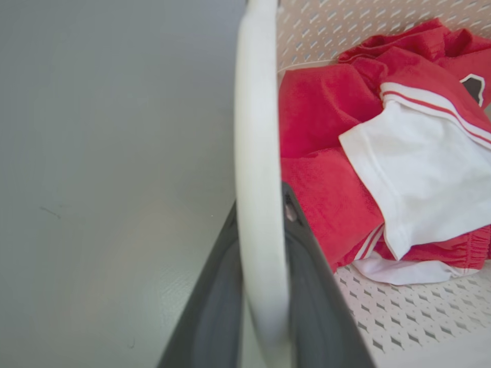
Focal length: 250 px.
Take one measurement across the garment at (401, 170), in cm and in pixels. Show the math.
Physical span ≈ 15.8 cm
Opposite edges: (390, 37), (409, 258)
Span in the image = √((409 - 390)² + (258 - 37)²) = 222 px
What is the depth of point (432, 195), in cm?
15.9
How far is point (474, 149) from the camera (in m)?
0.15
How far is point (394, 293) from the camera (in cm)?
17.0
